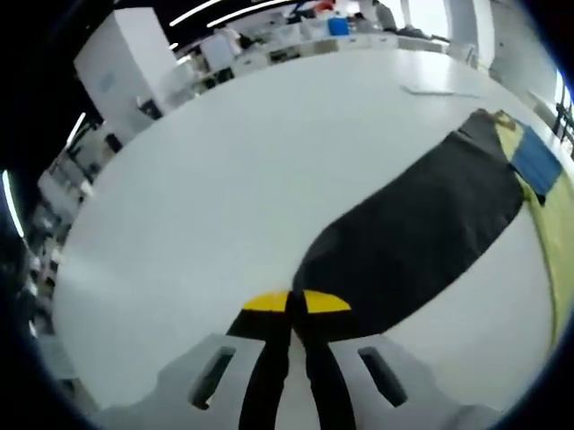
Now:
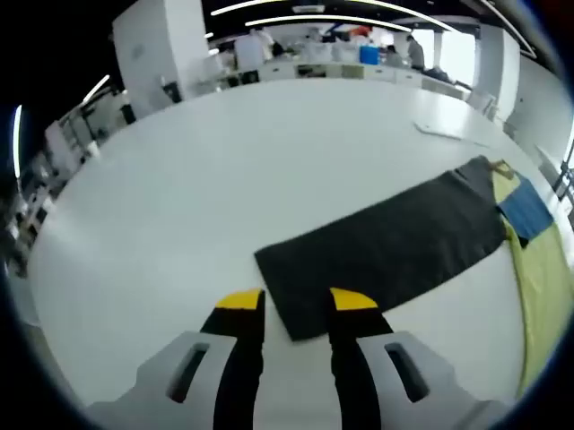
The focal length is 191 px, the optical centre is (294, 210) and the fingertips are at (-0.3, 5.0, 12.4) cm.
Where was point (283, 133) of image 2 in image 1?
[269, 126]
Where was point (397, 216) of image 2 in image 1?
[412, 195]
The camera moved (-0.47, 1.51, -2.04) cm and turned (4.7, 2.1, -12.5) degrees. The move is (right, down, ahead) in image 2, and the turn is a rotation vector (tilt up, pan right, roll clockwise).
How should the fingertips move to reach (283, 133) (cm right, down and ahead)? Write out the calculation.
Match in image 1: (269, 126)
Lens distortion: small
With the camera's turn undone = (269, 126) rotated by (-4.7, -2.1, 12.5) degrees = (279, 140)
Shift in y = 140 − 133 = 7 px, too small to triangulate
Estimated depth ≈ 31.6 cm
Right of the camera ≈ -1.8 cm
Down from the camera ≈ -13.5 cm
Offset = (right, down, depth) − fingertips = (-1.8, -13.5, 31.6) − (-0.3, 5.0, 12.4) = (-1.5, -18.5, 19.2) cm
Is that point where the fingertips would close? no
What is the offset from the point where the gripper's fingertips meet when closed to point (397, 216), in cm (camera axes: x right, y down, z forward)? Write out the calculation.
Match in image 1: (412, 195)
Lens distortion: significant, but it mostly cancels in the depth
With the camera's turn undone = (412, 195) rotated by (-4.7, -2.1, 12.5) degrees = (402, 235)
Shift in y = 235 − 216 = 19 px
Pixels from centre = 235 − 210 = 25 px
Depth = (focal length × move down − pixels from centre × move ahead) / shift = (191 × 1.51 − 25 × (-2.04)) / 19 = (288.41 − (-51)) / 19 = 339.41 / 19 = 17.9 cm
Right of the camera ≈ 10.9 cm
Down from the camera ≈ 0.6 cm
Offset = (right, down, depth) − fingertips = (10.9, 0.6, 17.9) − (-0.3, 5.0, 12.4) = (11.2, -4.4, 5.5) cm
Is that point where the fingertips would close? no
